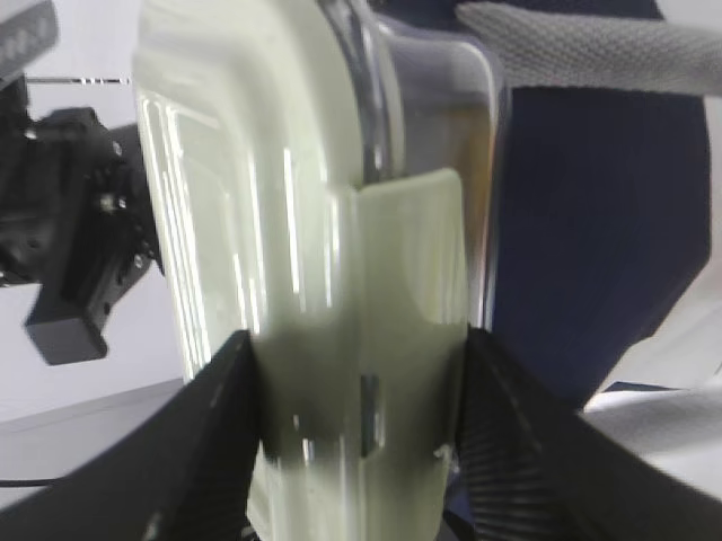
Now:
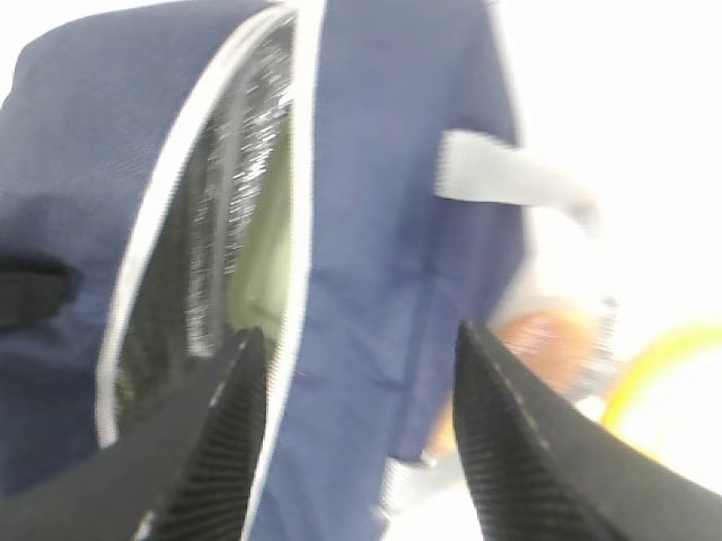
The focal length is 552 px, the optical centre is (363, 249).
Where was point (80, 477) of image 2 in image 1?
on the gripper
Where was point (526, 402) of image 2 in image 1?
on the gripper
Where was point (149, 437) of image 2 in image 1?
on the gripper
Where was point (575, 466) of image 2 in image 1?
on the gripper
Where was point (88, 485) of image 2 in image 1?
on the gripper
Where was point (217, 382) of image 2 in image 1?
on the gripper
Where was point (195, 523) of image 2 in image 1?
on the gripper
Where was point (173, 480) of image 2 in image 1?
on the gripper
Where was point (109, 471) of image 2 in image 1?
on the gripper
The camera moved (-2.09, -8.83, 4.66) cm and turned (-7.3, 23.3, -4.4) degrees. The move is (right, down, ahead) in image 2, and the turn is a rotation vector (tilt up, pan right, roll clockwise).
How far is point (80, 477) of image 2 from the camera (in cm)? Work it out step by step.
Match in image 1: it moves with the camera, so can't triangulate
Estimated depth ≈ 6.8 cm
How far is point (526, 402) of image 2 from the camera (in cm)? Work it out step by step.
Match in image 1: it moves with the camera, so can't triangulate
Estimated depth ≈ 8.6 cm
